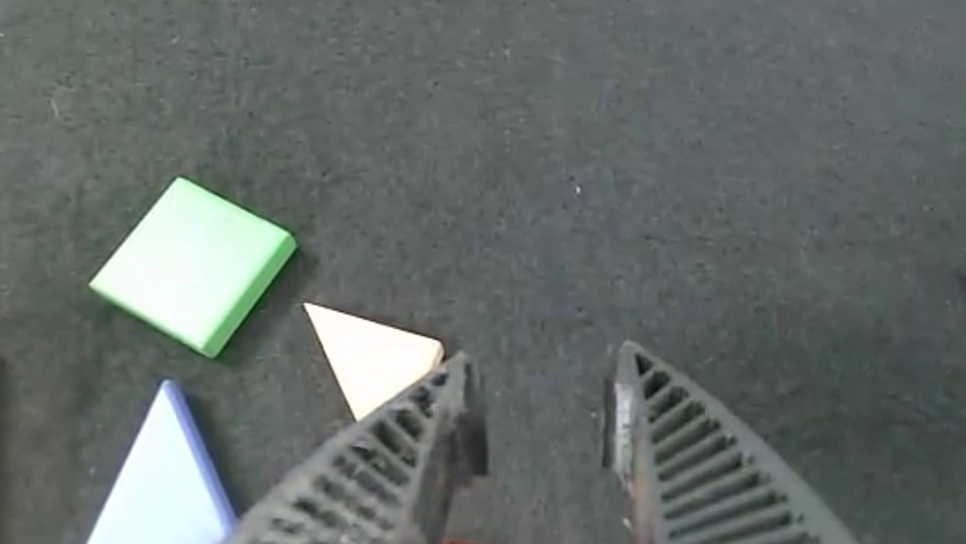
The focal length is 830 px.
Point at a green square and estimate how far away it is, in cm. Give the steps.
Pixel: (193, 261)
Endpoints: (149, 325), (237, 207)
Span in pixels = sqrt((237 - 149)^2 + (325 - 207)^2) = 147 px
True span: about 3.5 cm
Distance from the camera = focal length * true span / span in pixels = 830 * 3.5 / 147 = 19.8 cm
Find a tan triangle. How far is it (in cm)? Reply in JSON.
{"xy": [377, 355], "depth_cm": 19.6}
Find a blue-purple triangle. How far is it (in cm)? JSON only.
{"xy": [157, 500], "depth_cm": 18.1}
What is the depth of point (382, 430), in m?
0.111
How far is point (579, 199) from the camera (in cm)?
22.0
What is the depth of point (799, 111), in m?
0.230
